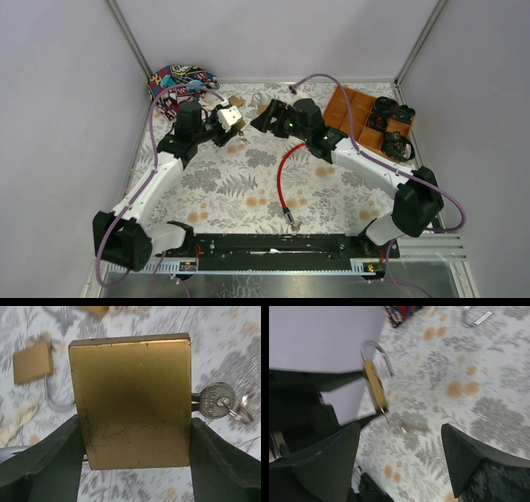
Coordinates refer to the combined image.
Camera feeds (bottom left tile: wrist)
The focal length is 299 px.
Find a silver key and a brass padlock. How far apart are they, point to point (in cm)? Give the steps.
Silver key: pixel (217, 402), depth ≈ 14.0 cm
Brass padlock: pixel (131, 398), depth ≈ 12.8 cm
Gap across the image ≈ 4.0 cm
Depth gap = 14.0 - 12.8 = 1.2 cm
Distance = sqrt(gap across the image^2 + depth gap^2) = sqrt(4.0^2 + 1.2^2) = 4.2 cm
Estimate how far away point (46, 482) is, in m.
0.085
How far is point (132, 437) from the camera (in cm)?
13.7
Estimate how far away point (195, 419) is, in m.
0.137
